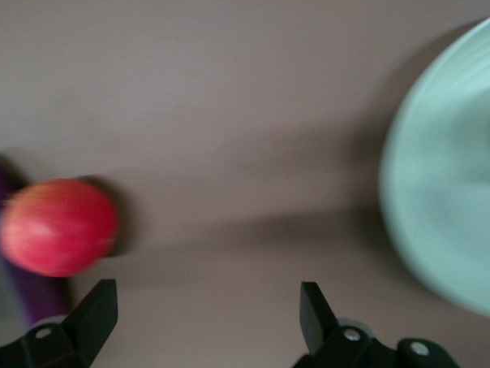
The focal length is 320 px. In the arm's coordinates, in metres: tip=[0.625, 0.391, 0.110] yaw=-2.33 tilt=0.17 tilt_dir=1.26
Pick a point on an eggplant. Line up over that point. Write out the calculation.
Eggplant: at (44, 296)
Where the gripper would land: (238, 218)
Gap right in the image: about -0.178 m
Gap up in the image: about -0.074 m
Image right, in the arm's axes = (cos(yaw), sin(yaw)) = (cos(-2.33), sin(-2.33)) = (-0.688, -0.725)
Image up, in the arm's axes = (-sin(yaw), cos(yaw)) = (0.725, -0.688)
Move = gap right * image right + gap up * image up = -0.178 * (-0.688, -0.725) + (-0.074) * (0.725, -0.688) = (0.069, 0.180) m
New position = tip + move = (0.625, 0.391) + (0.069, 0.180) = (0.694, 0.571) m
Length of the move = sqrt(0.069^2 + 0.180^2) = 0.193 m
Already lined up (within 0.02 m)? 0.193 >= 0.02, so no
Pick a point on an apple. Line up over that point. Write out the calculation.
Apple: at (58, 223)
Where the gripper would land: (238, 218)
Gap right in the image: about -0.124 m
Gap up in the image: about 0.013 m
Image right, in the arm's axes = (cos(yaw), sin(yaw)) = (cos(-2.33), sin(-2.33)) = (-0.688, -0.725)
Image up, in the arm's axes = (-sin(yaw), cos(yaw)) = (0.725, -0.688)
Move = gap right * image right + gap up * image up = -0.124 * (-0.688, -0.725) + 0.013 * (0.725, -0.688) = (0.095, 0.081) m
New position = tip + move = (0.625, 0.391) + (0.095, 0.081) = (0.720, 0.472) m
Length of the move = sqrt(0.095^2 + 0.081^2) = 0.125 m
Already lined up (within 0.02 m)? 0.125 >= 0.02, so no
